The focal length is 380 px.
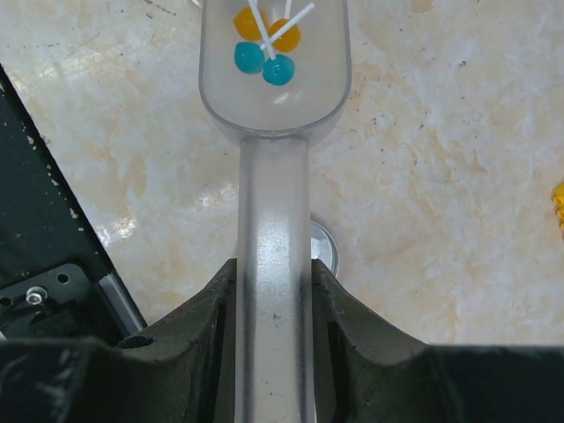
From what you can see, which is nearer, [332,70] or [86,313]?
[332,70]

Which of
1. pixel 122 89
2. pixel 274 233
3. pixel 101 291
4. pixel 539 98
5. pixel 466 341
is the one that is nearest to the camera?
pixel 274 233

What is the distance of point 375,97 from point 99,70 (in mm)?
192

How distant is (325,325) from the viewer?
87 mm

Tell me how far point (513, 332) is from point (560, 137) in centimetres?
20.2

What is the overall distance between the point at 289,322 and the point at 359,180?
0.202 metres

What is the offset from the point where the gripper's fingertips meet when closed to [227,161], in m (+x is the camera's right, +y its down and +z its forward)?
(-0.037, -0.057, 0.128)

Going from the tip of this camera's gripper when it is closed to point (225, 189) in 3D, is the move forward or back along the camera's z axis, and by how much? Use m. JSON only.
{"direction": "forward", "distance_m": 0.133}

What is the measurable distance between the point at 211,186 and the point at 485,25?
9.52 inches

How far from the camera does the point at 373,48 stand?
0.275 metres

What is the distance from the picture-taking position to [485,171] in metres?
0.327

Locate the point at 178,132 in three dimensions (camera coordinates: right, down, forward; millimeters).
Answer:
(-71, -54, 264)

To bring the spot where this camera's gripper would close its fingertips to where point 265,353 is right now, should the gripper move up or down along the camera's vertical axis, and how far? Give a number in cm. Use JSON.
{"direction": "down", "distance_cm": 2.2}

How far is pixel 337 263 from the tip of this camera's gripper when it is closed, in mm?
175

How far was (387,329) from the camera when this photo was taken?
8.1 centimetres

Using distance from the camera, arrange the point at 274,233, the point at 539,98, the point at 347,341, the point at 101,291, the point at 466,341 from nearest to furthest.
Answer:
the point at 347,341 < the point at 274,233 < the point at 101,291 < the point at 539,98 < the point at 466,341

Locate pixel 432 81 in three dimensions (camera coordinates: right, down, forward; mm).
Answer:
(116, -100, 292)

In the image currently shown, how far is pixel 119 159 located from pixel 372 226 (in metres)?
0.201

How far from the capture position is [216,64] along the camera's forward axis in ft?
0.449

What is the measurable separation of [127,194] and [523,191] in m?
0.337

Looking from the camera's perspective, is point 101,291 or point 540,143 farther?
point 540,143

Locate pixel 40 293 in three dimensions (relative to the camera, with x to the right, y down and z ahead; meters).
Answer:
(-0.170, 0.058, 0.268)

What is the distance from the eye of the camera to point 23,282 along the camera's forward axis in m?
0.262

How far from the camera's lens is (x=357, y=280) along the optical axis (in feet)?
1.087

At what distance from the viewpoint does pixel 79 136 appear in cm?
25.1

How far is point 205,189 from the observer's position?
0.279 metres

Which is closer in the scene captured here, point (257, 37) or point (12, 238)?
point (257, 37)
